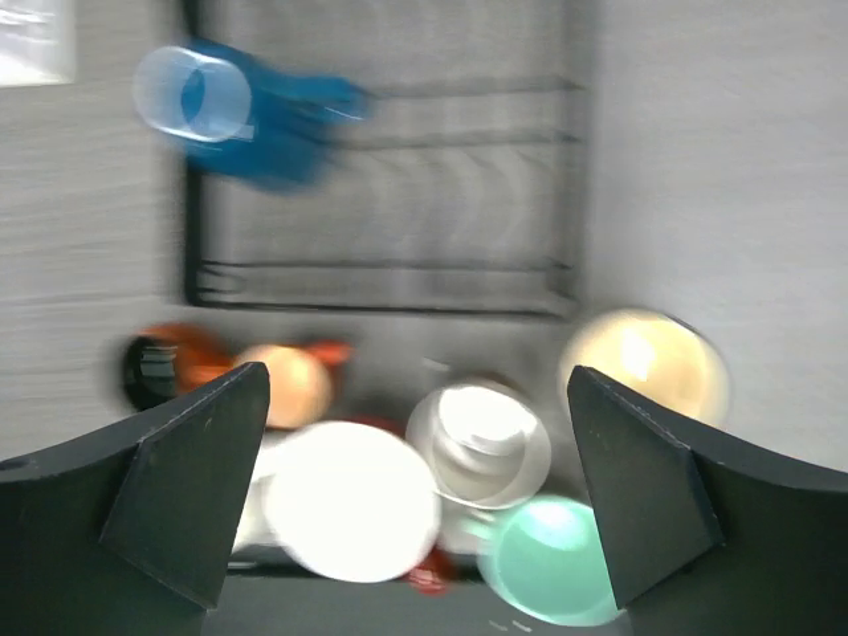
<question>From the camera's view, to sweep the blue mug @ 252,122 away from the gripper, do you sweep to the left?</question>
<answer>yes</answer>
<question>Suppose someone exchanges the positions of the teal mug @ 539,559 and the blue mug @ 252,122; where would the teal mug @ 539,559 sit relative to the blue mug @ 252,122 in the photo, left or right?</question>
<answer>left</answer>
